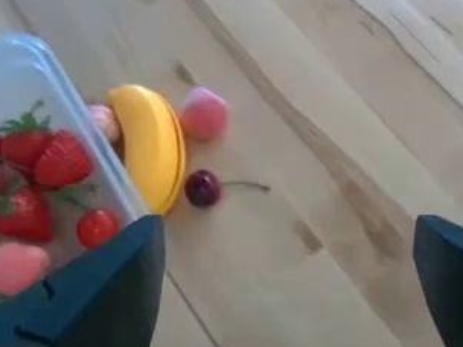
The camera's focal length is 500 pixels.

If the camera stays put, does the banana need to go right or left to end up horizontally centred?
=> right
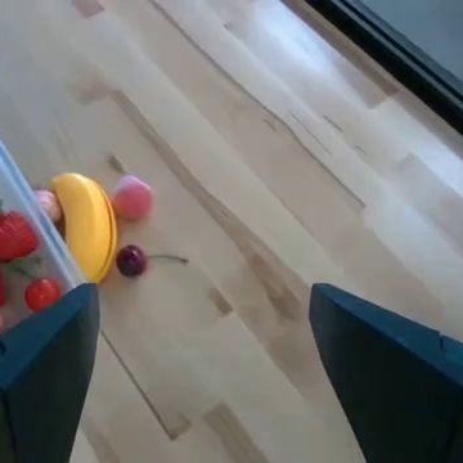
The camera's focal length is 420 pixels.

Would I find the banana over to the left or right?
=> left
